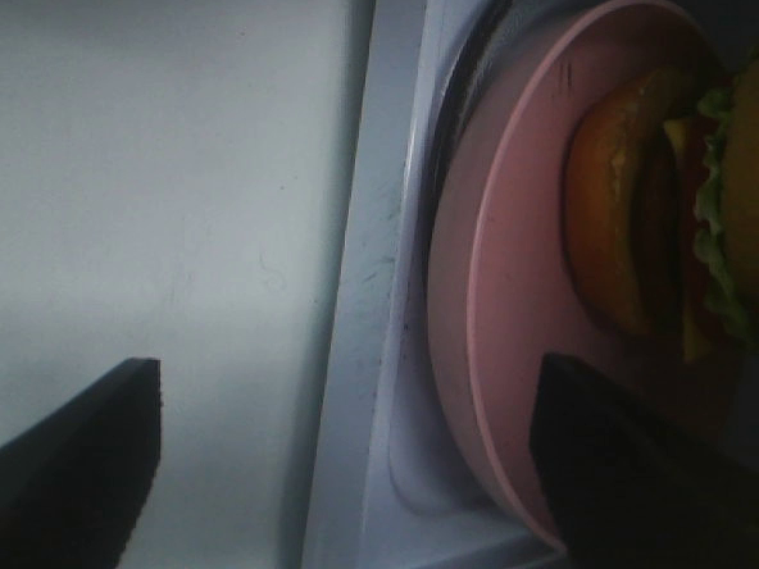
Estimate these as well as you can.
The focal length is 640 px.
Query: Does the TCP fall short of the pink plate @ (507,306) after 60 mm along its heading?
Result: Yes
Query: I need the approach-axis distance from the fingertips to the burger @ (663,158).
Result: 131 mm
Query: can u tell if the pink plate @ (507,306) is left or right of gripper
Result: Right
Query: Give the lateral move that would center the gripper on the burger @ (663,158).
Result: Right 120 mm
